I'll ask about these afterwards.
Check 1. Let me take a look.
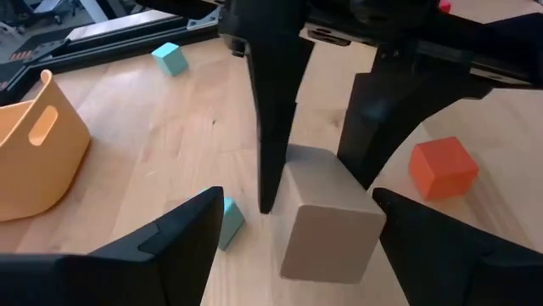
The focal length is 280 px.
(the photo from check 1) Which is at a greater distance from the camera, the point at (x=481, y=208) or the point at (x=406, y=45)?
the point at (x=481, y=208)

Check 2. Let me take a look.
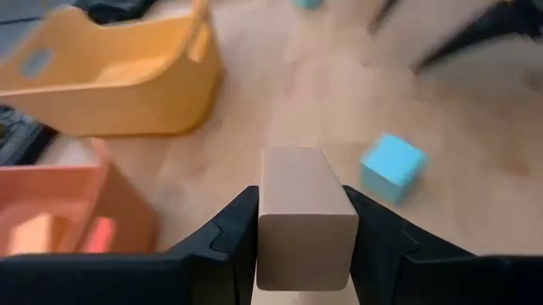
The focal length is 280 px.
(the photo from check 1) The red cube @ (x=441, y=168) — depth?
17.9 centimeters

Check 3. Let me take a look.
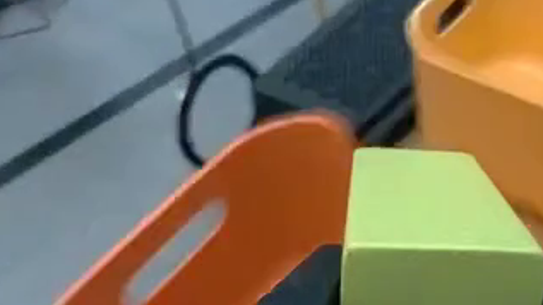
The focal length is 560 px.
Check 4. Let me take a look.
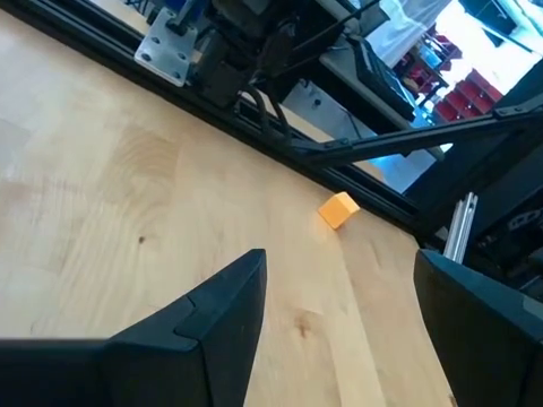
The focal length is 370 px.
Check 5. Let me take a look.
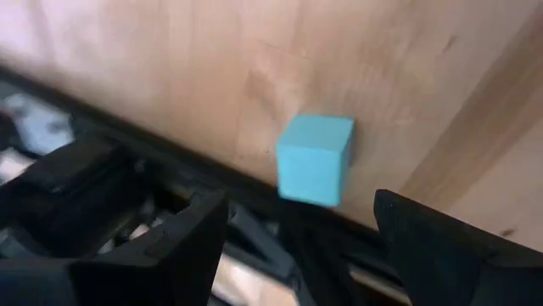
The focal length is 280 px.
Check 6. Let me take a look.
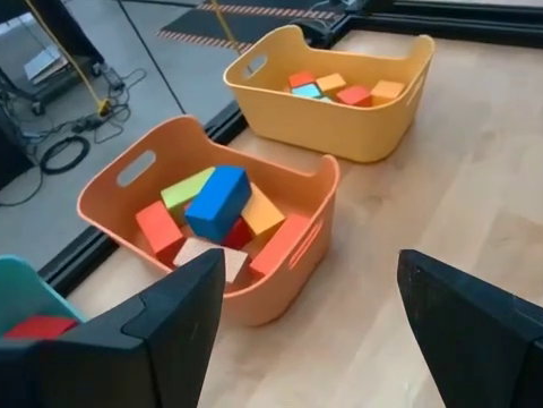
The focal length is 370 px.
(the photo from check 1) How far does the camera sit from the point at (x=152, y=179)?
26.5 centimeters

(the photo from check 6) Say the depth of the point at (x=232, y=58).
267.4 centimeters

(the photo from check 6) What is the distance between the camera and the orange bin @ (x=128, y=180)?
35.5 centimeters

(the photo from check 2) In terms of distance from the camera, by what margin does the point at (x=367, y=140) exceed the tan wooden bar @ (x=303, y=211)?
13.8 centimeters

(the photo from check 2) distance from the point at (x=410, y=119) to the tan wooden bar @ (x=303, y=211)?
17.8 centimeters

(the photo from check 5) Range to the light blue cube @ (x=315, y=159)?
11.6 centimeters

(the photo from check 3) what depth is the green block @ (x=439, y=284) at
7.7 centimeters

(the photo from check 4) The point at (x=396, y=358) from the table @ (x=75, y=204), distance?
28.1 centimeters

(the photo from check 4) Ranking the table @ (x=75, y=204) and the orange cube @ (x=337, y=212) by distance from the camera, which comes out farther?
the orange cube

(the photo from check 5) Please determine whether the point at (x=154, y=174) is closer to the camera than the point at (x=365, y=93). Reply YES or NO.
NO

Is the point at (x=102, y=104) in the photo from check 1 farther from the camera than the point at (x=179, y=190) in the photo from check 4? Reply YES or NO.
YES

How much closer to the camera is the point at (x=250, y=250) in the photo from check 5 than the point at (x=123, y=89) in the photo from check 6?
248.9 centimeters

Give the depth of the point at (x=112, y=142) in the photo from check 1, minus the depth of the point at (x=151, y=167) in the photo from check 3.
-117.9 centimeters

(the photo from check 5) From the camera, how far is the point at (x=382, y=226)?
9.6 centimeters

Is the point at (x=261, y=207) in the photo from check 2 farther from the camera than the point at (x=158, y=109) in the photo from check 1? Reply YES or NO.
NO

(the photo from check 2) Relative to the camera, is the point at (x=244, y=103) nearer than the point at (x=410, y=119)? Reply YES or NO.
NO

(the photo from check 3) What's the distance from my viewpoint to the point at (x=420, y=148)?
29.5 centimeters

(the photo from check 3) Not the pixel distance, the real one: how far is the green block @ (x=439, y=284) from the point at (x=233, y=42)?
185.5 centimeters

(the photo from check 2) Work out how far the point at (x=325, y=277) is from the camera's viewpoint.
8.7 centimeters

